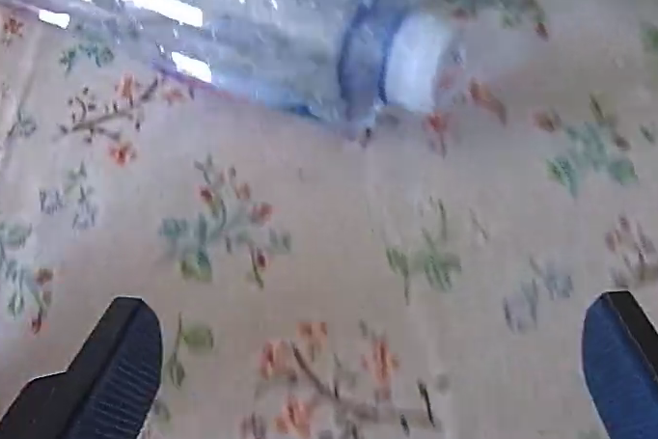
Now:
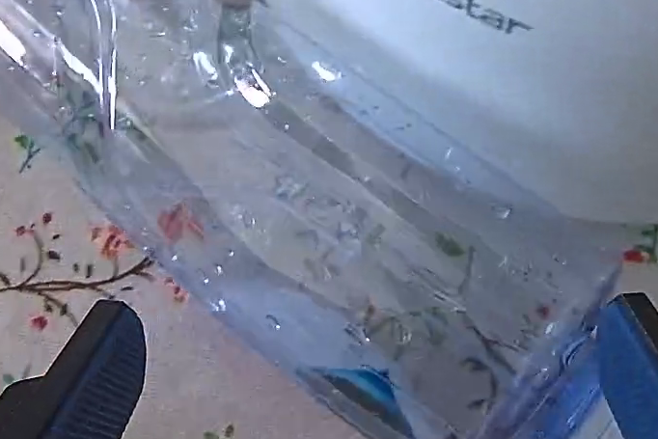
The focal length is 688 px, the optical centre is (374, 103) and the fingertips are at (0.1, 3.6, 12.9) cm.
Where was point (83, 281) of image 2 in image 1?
[112, 113]
